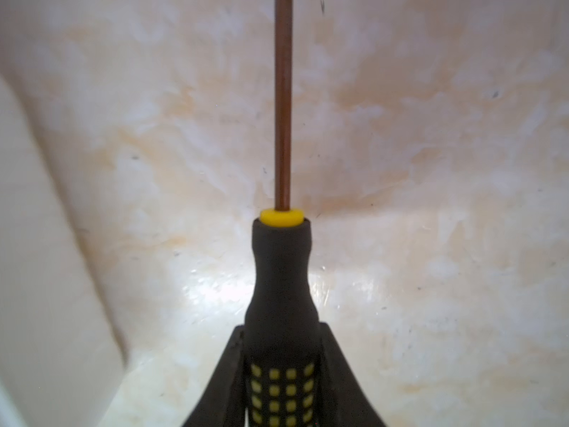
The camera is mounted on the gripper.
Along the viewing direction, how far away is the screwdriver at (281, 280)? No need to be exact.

7 cm

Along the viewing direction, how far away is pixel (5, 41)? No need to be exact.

11 cm

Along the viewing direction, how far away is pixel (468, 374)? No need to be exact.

15 cm

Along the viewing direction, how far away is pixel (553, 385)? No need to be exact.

15 cm

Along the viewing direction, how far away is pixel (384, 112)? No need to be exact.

12 cm

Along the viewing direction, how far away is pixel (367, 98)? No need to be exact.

12 cm

